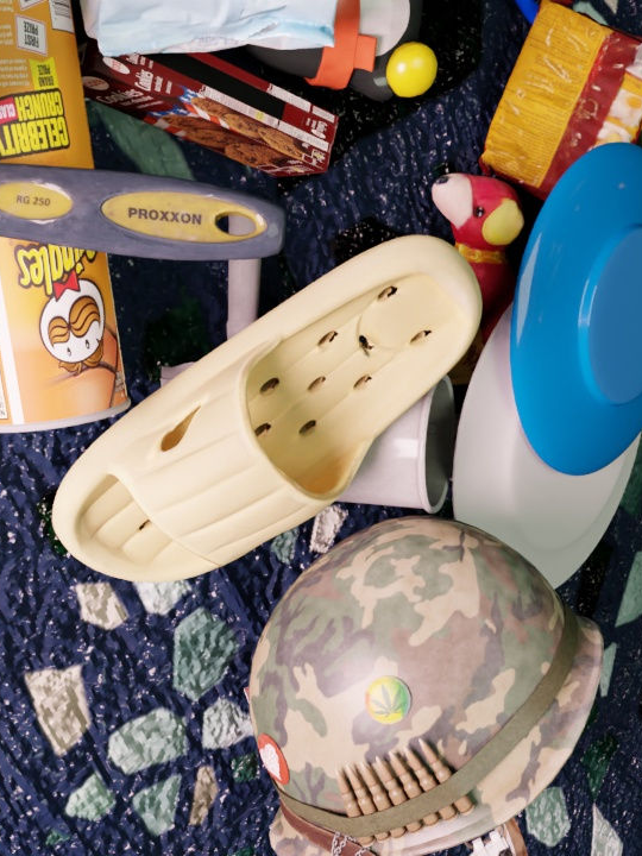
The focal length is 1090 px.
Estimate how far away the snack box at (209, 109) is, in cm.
57.7
